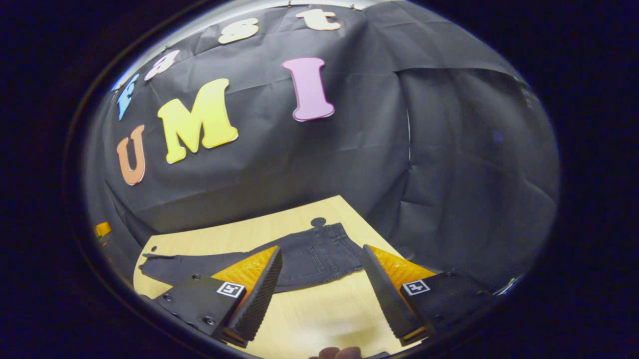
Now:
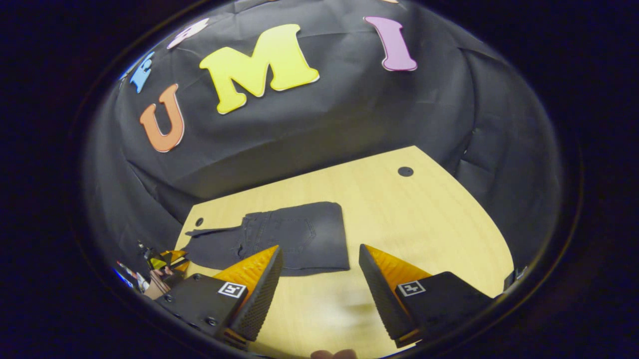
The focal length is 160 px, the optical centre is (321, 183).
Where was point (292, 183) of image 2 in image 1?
[221, 230]
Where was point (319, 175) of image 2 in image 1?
[243, 224]
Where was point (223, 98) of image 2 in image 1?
[170, 149]
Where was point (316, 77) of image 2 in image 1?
[235, 135]
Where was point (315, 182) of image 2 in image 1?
[238, 230]
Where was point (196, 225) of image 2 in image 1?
[151, 251]
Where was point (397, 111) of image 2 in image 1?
[314, 163]
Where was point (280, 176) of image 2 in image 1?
[214, 222]
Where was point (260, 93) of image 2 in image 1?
[195, 149]
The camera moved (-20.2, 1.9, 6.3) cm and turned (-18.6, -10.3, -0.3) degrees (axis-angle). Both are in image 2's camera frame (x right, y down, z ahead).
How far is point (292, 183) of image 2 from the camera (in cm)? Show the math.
Same point in image 1: (221, 230)
Lens distortion: too large to triangulate
Estimated depth ≈ 61.0 cm
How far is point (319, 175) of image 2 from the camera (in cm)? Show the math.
Same point in image 1: (243, 224)
Lens distortion: too large to triangulate
Estimated depth ≈ 61.0 cm
